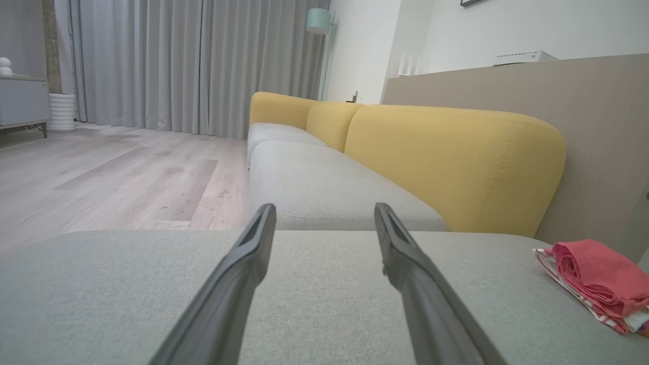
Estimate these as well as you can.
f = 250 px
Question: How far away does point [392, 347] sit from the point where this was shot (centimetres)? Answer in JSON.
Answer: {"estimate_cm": 23.2}

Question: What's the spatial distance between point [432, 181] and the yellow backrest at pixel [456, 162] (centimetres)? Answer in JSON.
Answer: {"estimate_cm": 11.2}

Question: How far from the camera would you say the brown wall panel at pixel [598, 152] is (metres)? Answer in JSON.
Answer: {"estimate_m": 0.674}

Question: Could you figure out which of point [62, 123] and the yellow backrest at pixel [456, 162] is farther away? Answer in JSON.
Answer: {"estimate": "point [62, 123]"}

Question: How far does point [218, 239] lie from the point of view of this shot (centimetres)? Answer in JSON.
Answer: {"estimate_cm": 38.5}

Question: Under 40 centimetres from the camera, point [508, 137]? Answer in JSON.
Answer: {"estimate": false}

